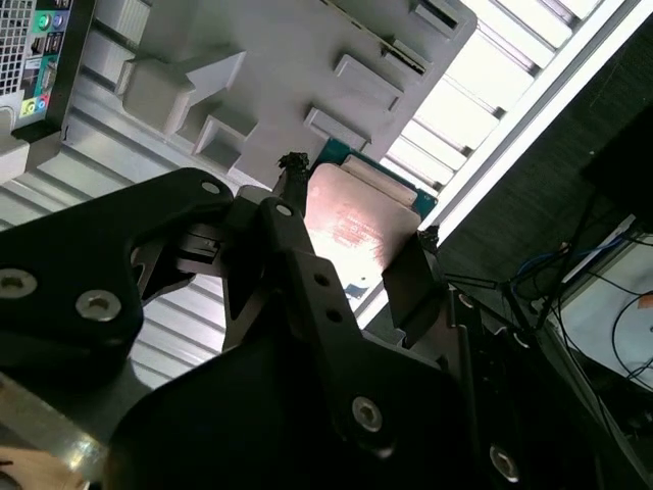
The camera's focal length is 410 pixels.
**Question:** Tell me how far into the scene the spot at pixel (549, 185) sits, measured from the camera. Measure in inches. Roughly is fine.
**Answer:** 49 inches

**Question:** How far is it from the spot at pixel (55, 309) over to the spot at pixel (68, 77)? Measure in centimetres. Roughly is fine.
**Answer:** 35 centimetres

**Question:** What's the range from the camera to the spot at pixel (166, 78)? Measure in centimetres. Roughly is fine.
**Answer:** 20 centimetres

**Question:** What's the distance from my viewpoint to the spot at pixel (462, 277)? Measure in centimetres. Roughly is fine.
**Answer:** 136 centimetres

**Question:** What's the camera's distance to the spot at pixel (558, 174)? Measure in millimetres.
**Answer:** 1215 millimetres

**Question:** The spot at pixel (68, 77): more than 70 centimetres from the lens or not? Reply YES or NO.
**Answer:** NO

